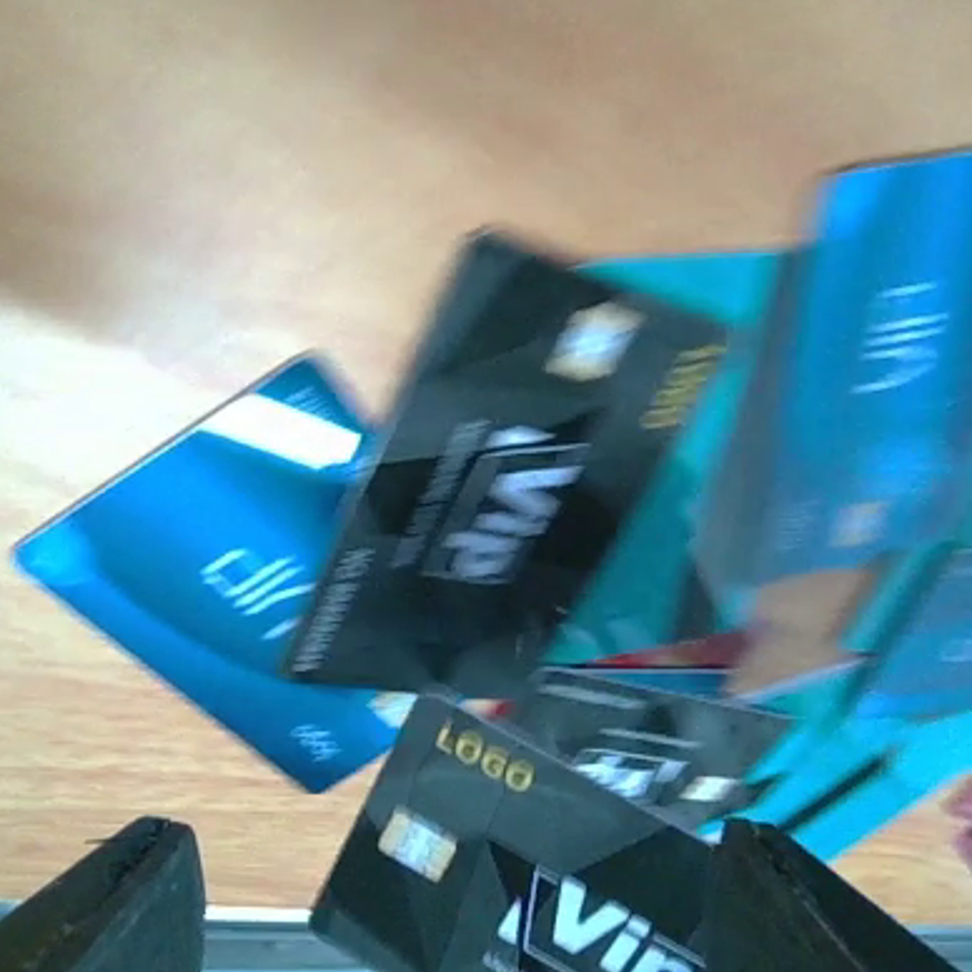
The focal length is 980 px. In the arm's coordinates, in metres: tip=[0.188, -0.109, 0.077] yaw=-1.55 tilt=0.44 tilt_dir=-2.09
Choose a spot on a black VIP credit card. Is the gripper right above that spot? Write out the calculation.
Black VIP credit card: at (547, 394)
Going straight down, the gripper lands at: (280, 473)
Error right in the image ~ 0.044 m
Error up in the image ~ 0.006 m
Image right, in the arm's axes = (cos(yaw), sin(yaw)) = (cos(-1.55), sin(-1.55)) = (0.021, -1.000)
Image up, in the arm's axes = (-sin(yaw), cos(yaw)) = (1.000, 0.021)
Move = error right * image right + error up * image up = 0.044 * (0.021, -1.000) + 0.006 * (1.000, 0.021) = (0.007, -0.044) m
Goal = tip + move = (0.188, -0.109) + (0.007, -0.044) = (0.195, -0.153) m
Length of the move = sqrt(0.007**2 + (-0.044)**2) = 0.045 m
Lined up (within 0.02 m)? 0.045 >= 0.02, so no
